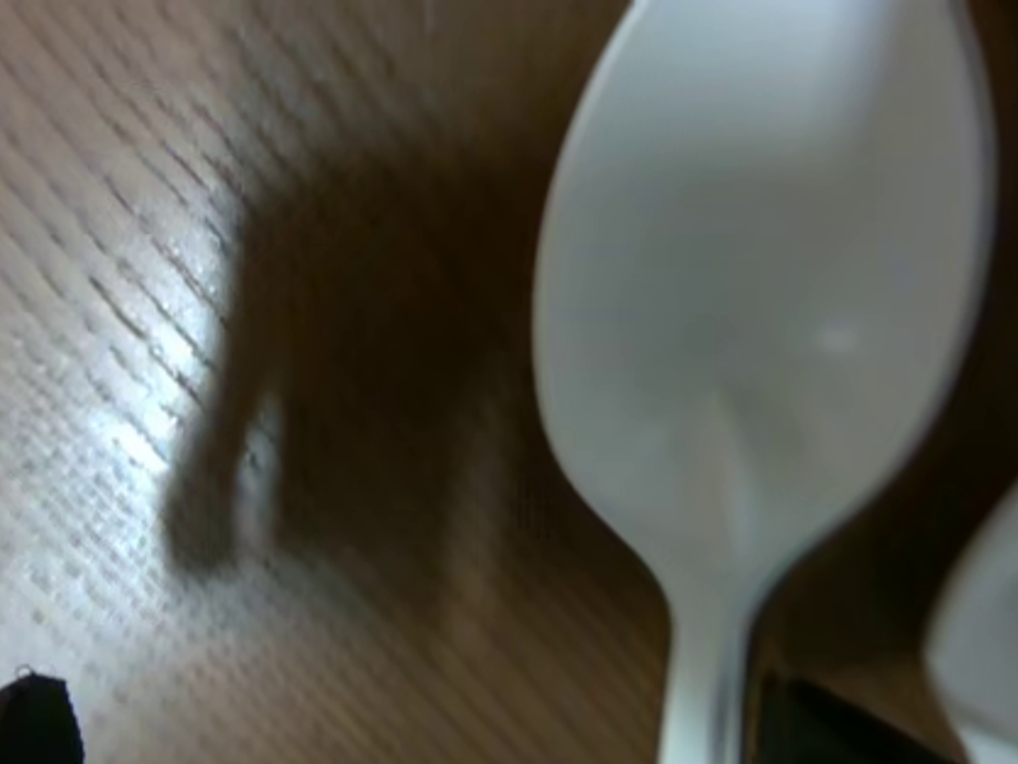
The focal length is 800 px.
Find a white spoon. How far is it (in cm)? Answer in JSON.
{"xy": [760, 257], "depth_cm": 7.9}
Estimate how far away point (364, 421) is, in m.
0.094
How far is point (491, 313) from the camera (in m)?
0.086
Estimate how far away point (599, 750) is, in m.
0.113
